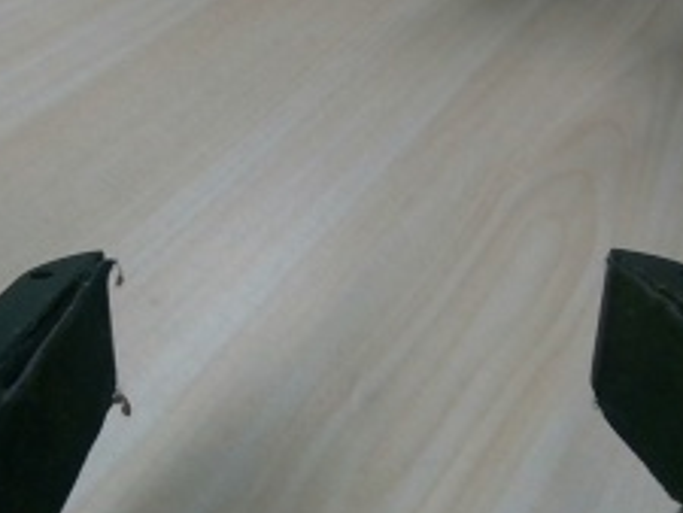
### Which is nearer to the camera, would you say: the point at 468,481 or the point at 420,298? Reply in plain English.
The point at 468,481 is closer.

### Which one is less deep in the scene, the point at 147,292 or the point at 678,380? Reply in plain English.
The point at 678,380 is closer.

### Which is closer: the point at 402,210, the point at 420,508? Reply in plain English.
The point at 420,508 is in front.

